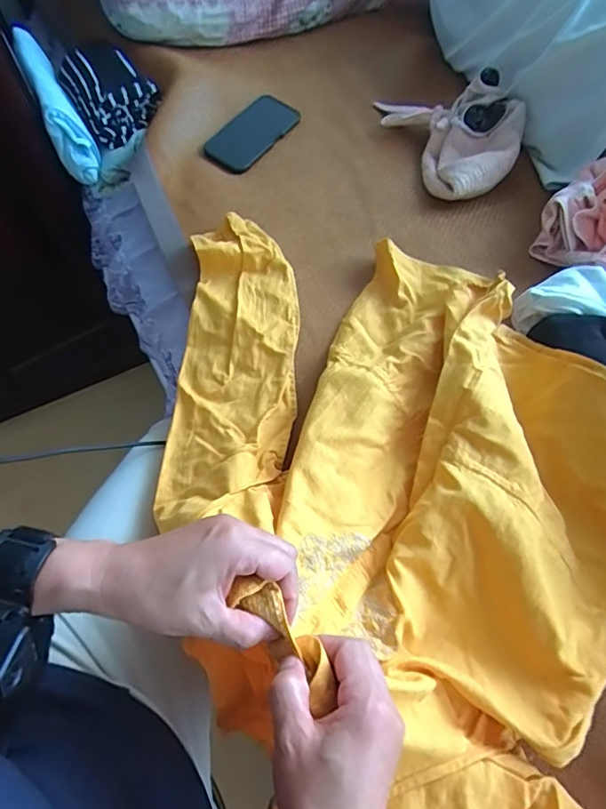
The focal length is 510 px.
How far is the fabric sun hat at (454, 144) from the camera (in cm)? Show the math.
Opposite edges: (373, 105), (519, 153)
True size across the line of sight ≈ 23.6 cm
Apparent size = √((519 − 373)² + (153 − 105)²) = 154 px
Distance from the camera = focal length × true size ÷ apparent size = 510 × 23.6 ÷ 154 = 78.2 cm
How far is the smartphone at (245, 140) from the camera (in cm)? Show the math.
Opposite edges: (216, 165), (284, 103)
True size across the line of sight ≈ 14.8 cm
Apparent size = √((284 − 216)² + (165 − 103)²) = 92 px
Distance from the camera = focal length × true size ÷ apparent size = 510 × 14.8 ÷ 92 = 82.0 cm
